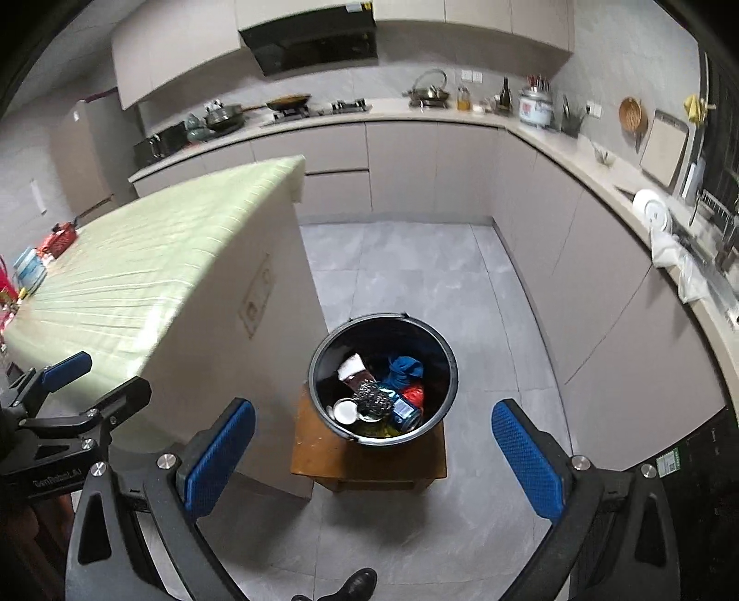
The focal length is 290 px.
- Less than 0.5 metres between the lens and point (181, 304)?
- Yes
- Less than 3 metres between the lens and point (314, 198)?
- Yes
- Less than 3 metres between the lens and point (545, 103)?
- Yes
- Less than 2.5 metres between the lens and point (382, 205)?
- Yes
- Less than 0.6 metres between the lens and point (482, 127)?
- No
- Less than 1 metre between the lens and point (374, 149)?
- No
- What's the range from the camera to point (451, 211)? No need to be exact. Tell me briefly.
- The scene depth at point (451, 211) is 1.8 metres.
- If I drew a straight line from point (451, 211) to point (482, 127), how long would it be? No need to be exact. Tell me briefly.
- The 3D distance between point (451, 211) and point (482, 127) comes to 0.6 metres.
